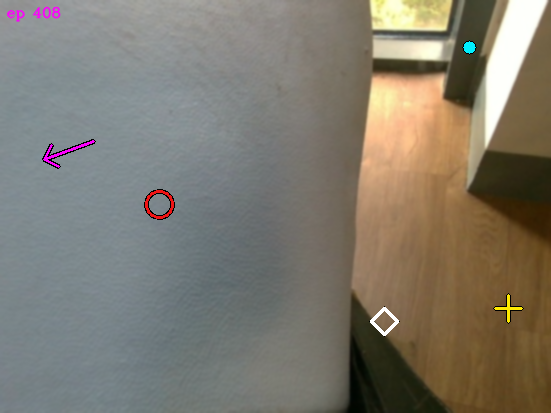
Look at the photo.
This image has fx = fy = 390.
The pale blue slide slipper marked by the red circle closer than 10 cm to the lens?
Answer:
yes
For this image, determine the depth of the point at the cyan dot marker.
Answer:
73 cm
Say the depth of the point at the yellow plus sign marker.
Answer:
57 cm
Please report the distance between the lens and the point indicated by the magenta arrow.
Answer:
6 cm
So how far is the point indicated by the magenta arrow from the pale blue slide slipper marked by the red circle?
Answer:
2 cm
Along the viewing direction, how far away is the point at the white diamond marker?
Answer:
58 cm
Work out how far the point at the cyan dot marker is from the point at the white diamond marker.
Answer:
53 cm
